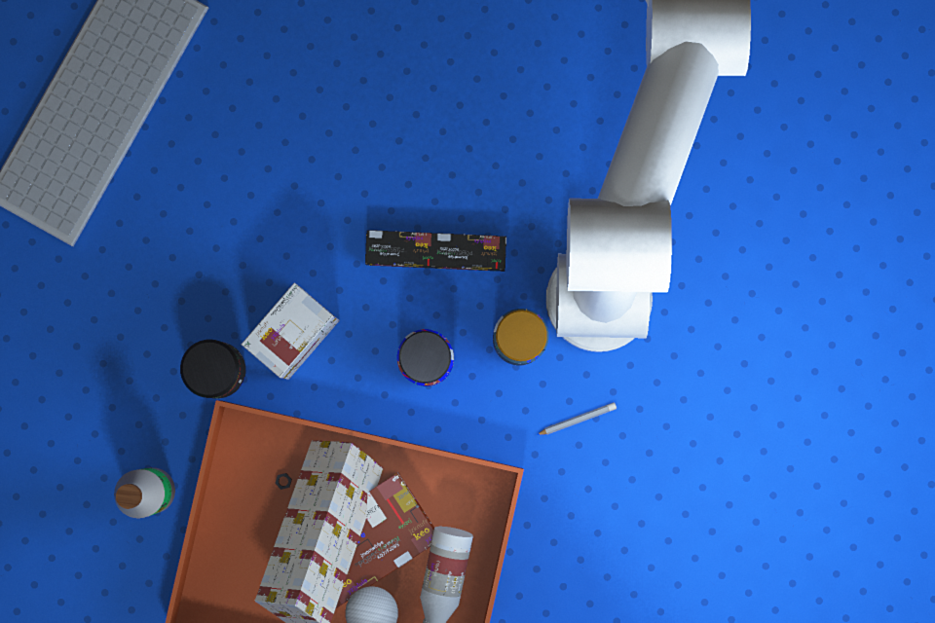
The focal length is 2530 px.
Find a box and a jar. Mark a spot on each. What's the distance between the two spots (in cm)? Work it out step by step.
Box: pixel (290, 332), depth ≈ 312.8 cm
Jar: pixel (520, 337), depth ≈ 313.5 cm
Difference in the image plane ≈ 28.4 cm
Depth difference = 313.5 - 312.8 = 0.7 cm
Total distance = sqrt(difference in the image plane^2 + depth difference^2) = sqrt(28.4^2 + 0.7^2) = 28.4 cm
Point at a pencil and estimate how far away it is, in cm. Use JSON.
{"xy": [579, 419], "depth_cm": 327.4}
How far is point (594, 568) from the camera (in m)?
3.27
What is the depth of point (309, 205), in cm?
329.4
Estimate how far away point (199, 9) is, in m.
3.29
